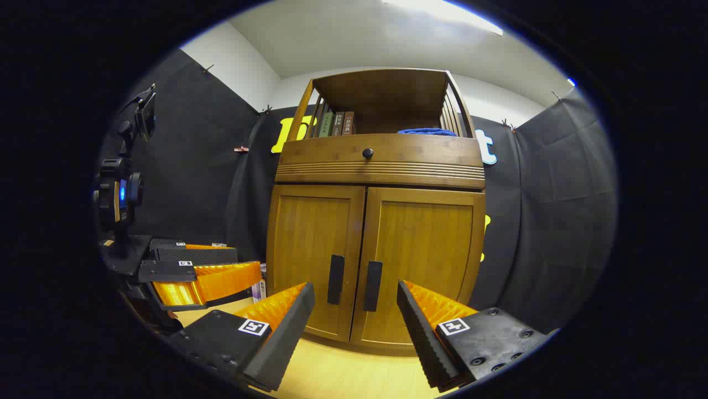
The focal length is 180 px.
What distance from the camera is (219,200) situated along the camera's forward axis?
82.9 centimetres

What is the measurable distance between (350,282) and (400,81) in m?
0.833

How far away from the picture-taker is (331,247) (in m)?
0.404

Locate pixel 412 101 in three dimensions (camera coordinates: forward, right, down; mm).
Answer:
(675, 270, -545)

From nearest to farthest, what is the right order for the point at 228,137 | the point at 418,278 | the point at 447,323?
the point at 447,323 → the point at 418,278 → the point at 228,137

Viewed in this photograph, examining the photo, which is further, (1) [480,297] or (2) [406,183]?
(1) [480,297]

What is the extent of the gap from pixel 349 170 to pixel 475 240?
343mm

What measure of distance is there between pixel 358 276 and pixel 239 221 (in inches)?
35.57

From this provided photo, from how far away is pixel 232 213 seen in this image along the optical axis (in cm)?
89.3

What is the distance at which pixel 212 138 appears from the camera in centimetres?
71.6

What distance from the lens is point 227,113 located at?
2.545 feet

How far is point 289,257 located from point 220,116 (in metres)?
1.059

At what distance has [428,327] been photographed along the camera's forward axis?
69 mm

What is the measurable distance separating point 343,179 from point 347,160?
5.7 centimetres

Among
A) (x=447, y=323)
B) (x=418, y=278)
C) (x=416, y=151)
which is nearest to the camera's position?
(x=447, y=323)

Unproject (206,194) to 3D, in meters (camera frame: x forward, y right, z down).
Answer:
(0.725, -0.828, -0.058)

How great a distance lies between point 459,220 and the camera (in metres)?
0.332

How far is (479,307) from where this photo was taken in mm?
723

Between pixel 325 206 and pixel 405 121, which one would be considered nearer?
pixel 325 206

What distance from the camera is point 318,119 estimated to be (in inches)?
28.64

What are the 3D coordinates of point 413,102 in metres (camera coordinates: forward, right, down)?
(0.678, 0.274, -0.543)

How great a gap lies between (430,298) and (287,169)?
47.8cm

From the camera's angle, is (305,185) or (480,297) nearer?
(305,185)
